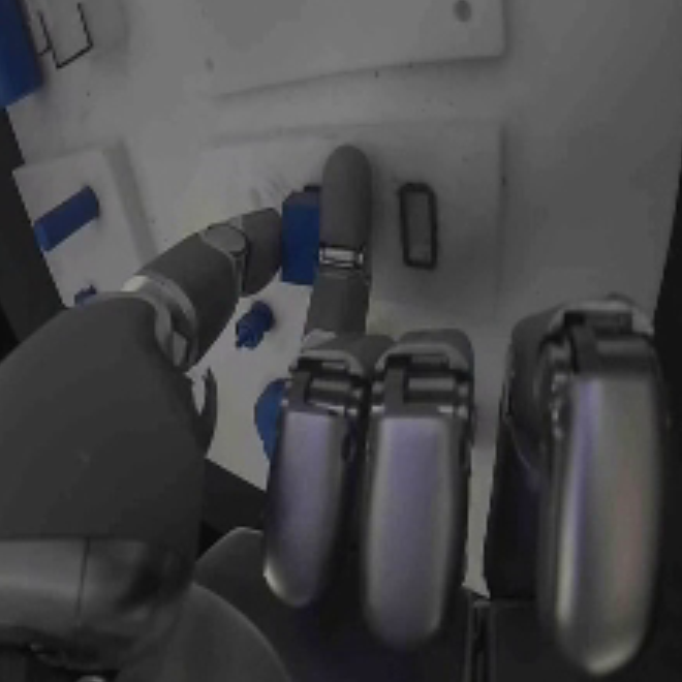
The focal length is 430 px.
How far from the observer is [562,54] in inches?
3.69

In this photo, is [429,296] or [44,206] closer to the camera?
[429,296]

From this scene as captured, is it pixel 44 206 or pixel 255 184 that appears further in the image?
pixel 44 206

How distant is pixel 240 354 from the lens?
231 millimetres

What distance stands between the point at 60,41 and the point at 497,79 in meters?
0.18

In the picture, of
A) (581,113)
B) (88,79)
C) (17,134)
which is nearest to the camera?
(581,113)

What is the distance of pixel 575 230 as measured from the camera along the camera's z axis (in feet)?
0.38

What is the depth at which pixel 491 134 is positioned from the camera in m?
0.11

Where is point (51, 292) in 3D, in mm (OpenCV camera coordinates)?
(-295, -36, 364)

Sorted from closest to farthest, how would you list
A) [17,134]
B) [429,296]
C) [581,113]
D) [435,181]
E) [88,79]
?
1. [581,113]
2. [435,181]
3. [429,296]
4. [88,79]
5. [17,134]

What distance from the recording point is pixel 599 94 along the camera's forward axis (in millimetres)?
94

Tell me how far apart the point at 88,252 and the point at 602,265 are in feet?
0.89

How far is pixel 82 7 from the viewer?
129 mm

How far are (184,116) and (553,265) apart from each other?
0.490ft

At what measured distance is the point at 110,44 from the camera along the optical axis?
145 mm

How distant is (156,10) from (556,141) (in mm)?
152

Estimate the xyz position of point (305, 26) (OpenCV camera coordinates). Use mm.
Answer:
(-8, -75, 112)

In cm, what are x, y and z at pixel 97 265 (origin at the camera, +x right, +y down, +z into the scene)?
(-15.5, -3.8, 23.8)

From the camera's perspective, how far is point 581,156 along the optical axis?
10.5 cm

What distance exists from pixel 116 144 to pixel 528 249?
0.19 metres

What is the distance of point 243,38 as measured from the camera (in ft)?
0.40

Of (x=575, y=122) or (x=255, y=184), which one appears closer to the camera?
(x=575, y=122)

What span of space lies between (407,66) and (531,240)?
5.6cm
